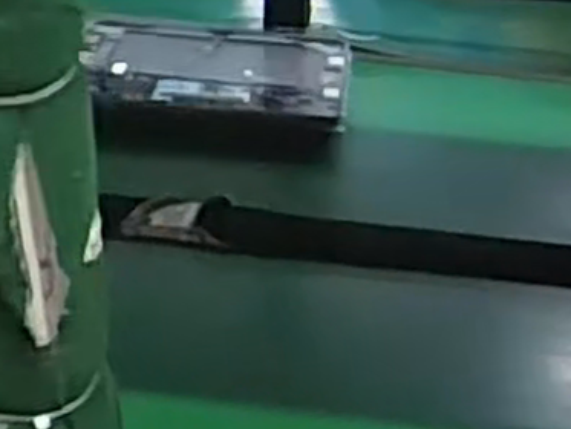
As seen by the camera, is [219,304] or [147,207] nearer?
[147,207]

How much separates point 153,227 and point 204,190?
0.28 meters

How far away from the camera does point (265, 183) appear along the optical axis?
1117mm

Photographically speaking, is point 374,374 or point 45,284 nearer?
point 45,284

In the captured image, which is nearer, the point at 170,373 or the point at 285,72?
the point at 285,72

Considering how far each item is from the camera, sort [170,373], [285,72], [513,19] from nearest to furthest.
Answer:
[285,72]
[170,373]
[513,19]

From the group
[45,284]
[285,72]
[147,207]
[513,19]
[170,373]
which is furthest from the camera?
[513,19]

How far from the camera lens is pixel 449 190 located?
5.241ft

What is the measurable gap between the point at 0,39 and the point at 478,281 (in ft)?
2.38

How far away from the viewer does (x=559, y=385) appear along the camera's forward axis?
3.457ft

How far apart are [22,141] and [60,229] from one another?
1.70 inches

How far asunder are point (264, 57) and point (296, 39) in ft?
0.18

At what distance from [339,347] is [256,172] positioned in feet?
0.65

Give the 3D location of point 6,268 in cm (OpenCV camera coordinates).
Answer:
(-10.1, 1.9, 42.2)

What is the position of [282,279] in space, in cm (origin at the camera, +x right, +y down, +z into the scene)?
(-0.2, 6.5, 112.6)

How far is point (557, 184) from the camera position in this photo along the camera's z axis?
144.0cm

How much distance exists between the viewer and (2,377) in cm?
46.3

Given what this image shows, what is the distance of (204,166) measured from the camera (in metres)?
1.15

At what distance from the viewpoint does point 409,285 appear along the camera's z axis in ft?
3.55

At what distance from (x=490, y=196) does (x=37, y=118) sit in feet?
3.90

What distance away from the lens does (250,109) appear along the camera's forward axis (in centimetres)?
99.5

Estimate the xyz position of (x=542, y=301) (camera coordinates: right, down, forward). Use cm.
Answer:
(24.0, 8.1, 101.1)

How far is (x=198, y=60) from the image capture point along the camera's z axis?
3.574 ft
